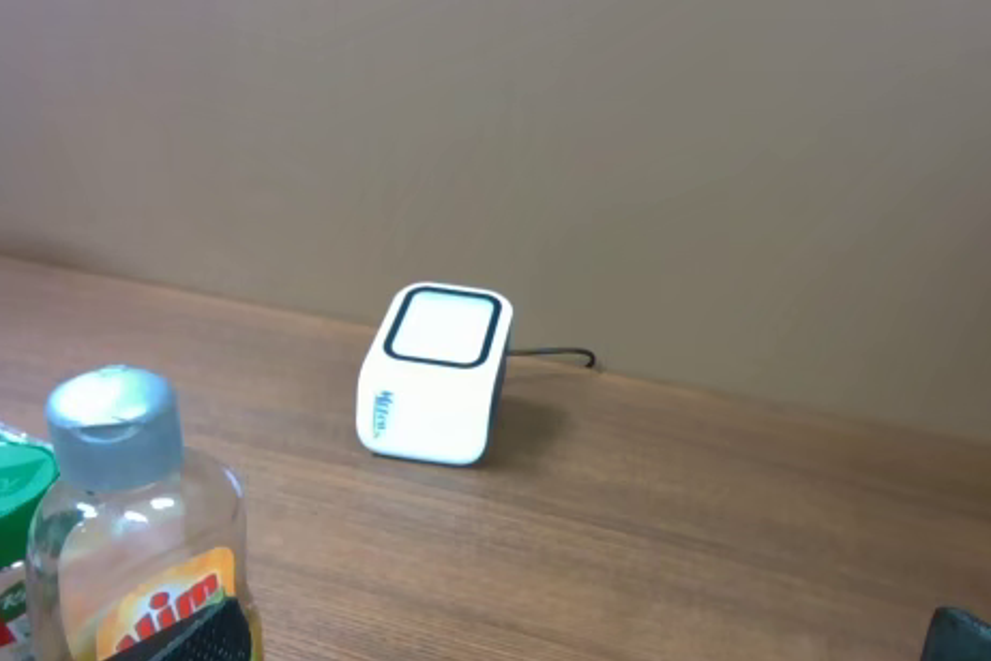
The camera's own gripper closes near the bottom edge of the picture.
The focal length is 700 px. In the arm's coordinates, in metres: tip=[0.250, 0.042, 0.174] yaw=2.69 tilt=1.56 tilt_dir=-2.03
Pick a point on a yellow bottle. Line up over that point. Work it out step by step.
Yellow bottle: at (136, 529)
Spot straight below the gripper: below the picture
Error right in the picture ≈ -0.121 m
Error up in the picture ≈ 0.089 m
Picture right, in the arm's axes = (cos(yaw), sin(yaw)) = (cos(2.69), sin(2.69)) = (-0.900, 0.436)
Picture up, in the arm's axes = (-sin(yaw), cos(yaw)) = (-0.436, -0.900)
Move = error right × picture right + error up × picture up = -0.121 × (-0.900, 0.436) + 0.089 × (-0.436, -0.900) = (0.070, -0.133) m
Target = tip + move = (0.250, 0.042) + (0.070, -0.133) = (0.320, -0.091) m
Length of the move = √(0.070² + (-0.133)²) = 0.150 m
Lined up before the move (within 0.02 m)? 0.150 ≥ 0.02, so no
